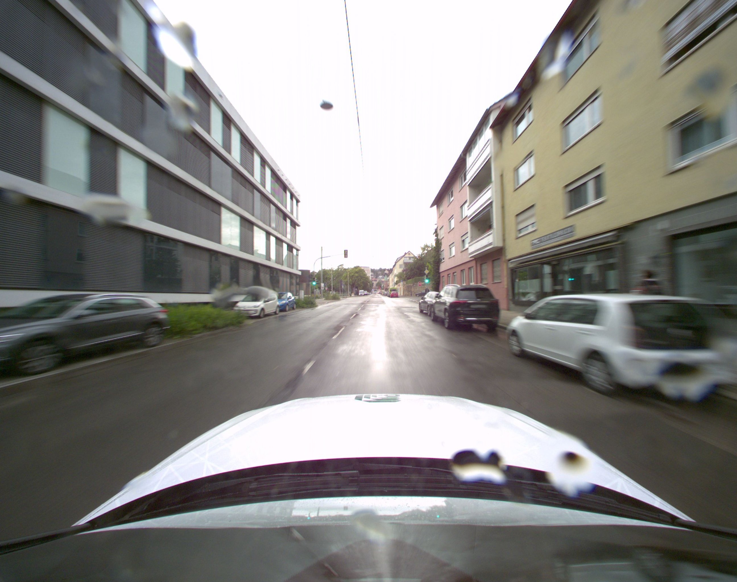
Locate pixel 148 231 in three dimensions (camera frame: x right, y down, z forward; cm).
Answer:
(-1135, -290, 1391)

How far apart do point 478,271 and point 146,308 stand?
20047 millimetres

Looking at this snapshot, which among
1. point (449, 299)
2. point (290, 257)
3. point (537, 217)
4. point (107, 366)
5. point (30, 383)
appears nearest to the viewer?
point (30, 383)

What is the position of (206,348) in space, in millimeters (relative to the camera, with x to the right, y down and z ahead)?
(-4606, 1606, 7588)

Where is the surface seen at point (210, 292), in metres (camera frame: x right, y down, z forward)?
(-11.40, 0.24, 19.26)

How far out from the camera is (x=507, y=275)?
16.7 meters

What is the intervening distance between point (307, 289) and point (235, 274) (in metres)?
28.4

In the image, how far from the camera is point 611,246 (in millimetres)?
8981

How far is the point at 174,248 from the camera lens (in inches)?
628

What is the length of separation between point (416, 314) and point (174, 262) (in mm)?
14532

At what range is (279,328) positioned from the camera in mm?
11377

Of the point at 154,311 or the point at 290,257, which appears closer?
the point at 154,311

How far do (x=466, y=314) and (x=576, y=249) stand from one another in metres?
5.17

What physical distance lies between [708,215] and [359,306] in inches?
846

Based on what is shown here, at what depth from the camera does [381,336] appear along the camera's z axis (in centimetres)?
905

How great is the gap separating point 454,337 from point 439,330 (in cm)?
139

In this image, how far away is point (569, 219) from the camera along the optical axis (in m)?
11.1

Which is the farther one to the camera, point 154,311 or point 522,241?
point 522,241

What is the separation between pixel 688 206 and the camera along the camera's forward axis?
22.7 feet

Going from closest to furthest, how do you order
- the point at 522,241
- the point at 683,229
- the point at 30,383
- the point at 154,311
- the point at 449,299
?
the point at 30,383
the point at 683,229
the point at 154,311
the point at 449,299
the point at 522,241

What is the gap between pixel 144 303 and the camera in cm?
802

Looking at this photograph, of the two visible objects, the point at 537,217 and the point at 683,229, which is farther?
the point at 537,217

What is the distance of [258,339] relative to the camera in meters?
8.84
